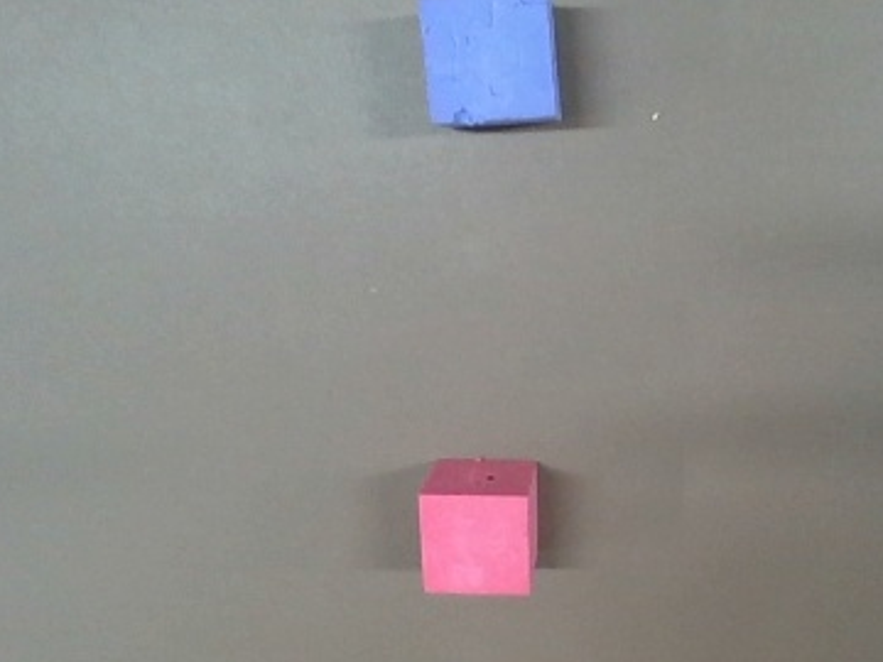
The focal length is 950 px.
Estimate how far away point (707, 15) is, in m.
0.494
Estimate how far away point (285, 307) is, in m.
0.543
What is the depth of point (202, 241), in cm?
53.3
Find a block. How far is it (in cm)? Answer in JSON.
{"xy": [489, 38], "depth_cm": 44.5}
